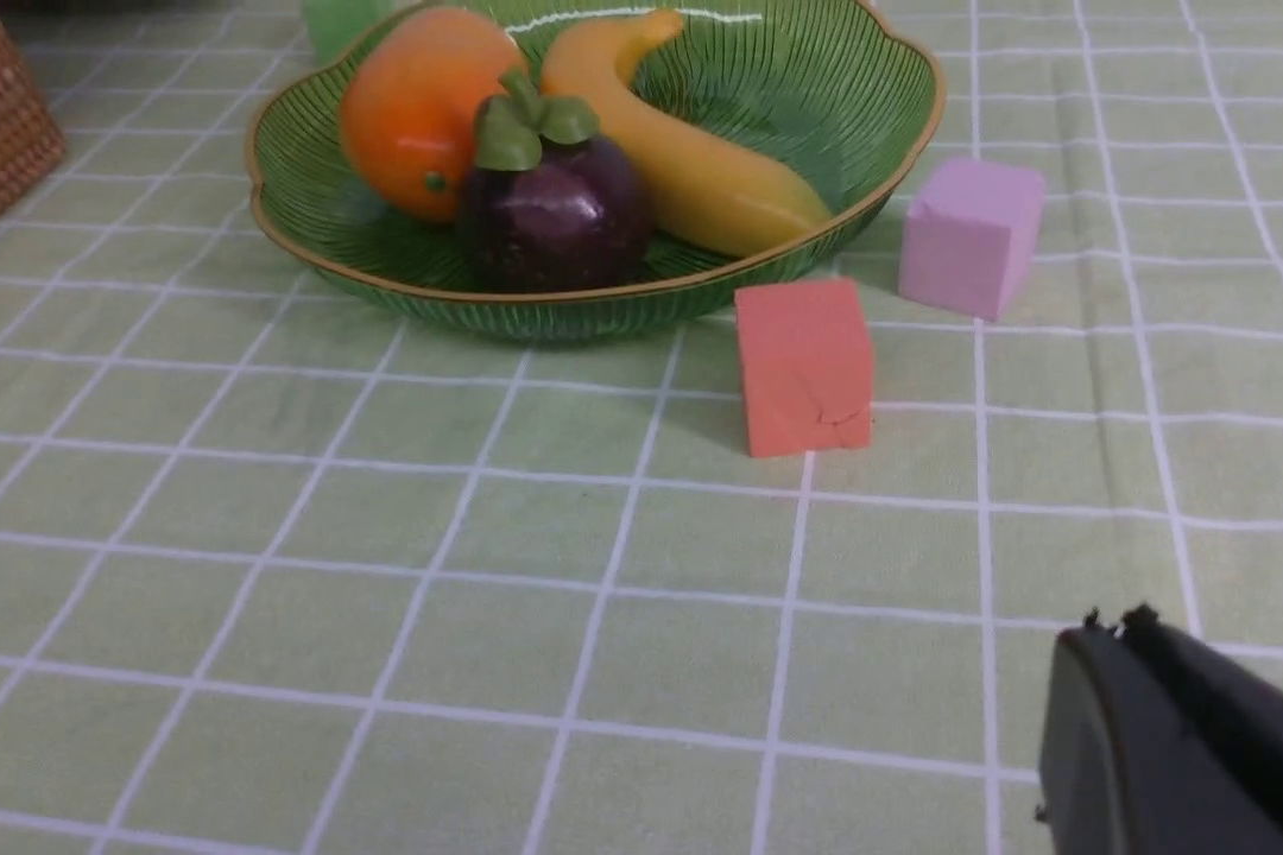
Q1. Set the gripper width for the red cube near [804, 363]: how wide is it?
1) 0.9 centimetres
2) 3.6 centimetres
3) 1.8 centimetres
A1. 2

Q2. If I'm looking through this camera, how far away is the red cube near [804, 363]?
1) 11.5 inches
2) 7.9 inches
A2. 1

